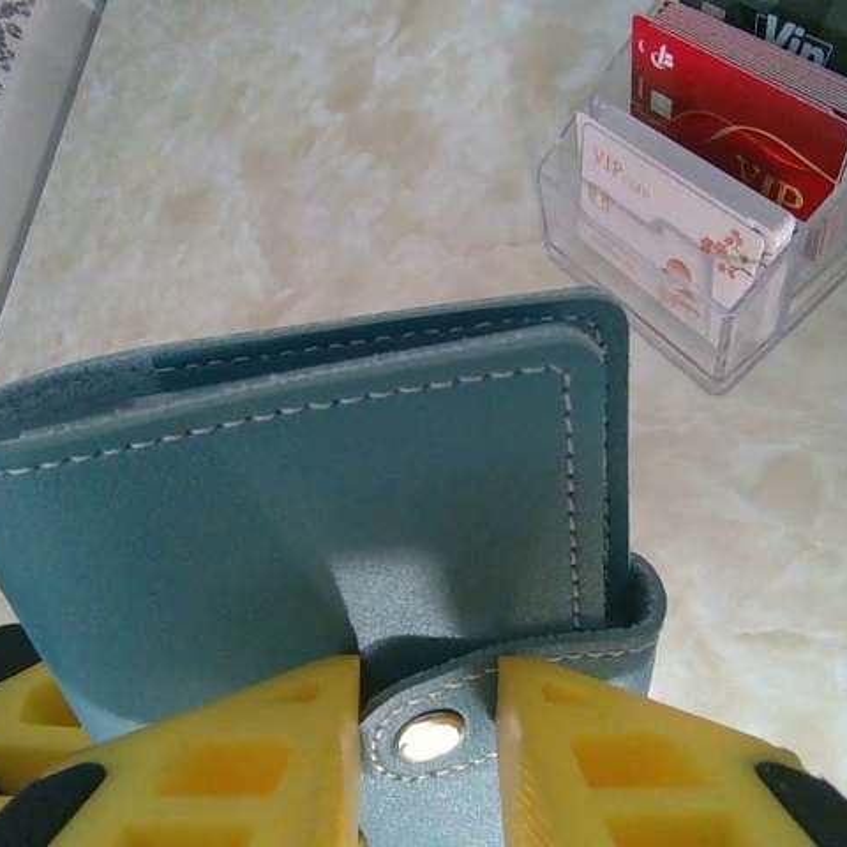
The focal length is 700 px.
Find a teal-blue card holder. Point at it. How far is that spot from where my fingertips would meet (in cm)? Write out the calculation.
Where the fingertips would meet: pixel (433, 693), depth ≈ 9.3 cm
Teal-blue card holder: pixel (306, 494), depth ≈ 7.3 cm
Ahead = object depth - fingertip depth = 7.3 - 9.3 = -2.0 cm
Right of the fingertips ≈ -1.4 cm
Down from the fingertips ≈ -2.9 cm
Straight-line distance = √(ahead² + right² + down²) = √((-2.0)² + (-1.4)² + (-2.9)²) = 3.8 cm
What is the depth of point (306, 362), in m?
0.080
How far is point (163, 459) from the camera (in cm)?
6.9
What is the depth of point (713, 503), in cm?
25.2
